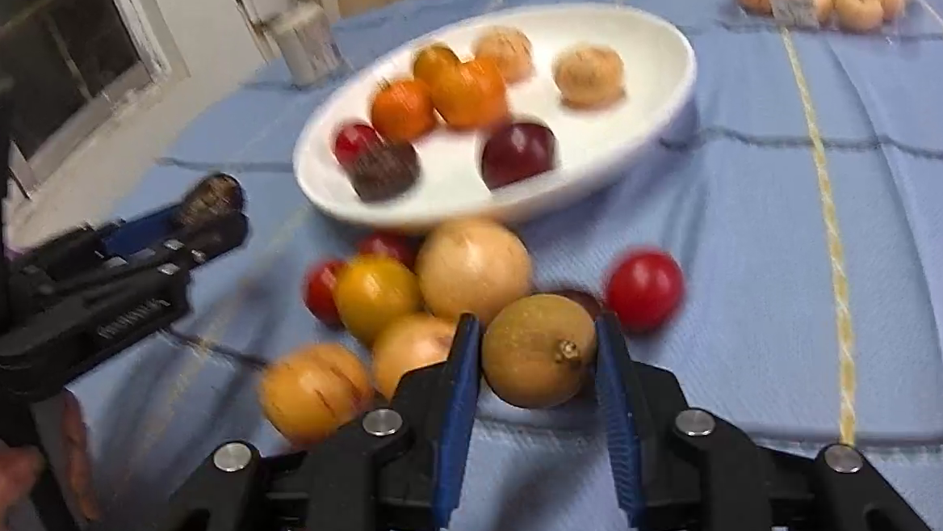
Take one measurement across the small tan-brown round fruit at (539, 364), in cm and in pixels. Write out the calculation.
Physical size ~ 3.1 cm
Opposite edges: (539, 293), (539, 408)
Size in pixels = 408 - 293 = 115 px
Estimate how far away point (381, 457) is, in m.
0.069
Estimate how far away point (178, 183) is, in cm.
40.7
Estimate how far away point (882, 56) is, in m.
0.288
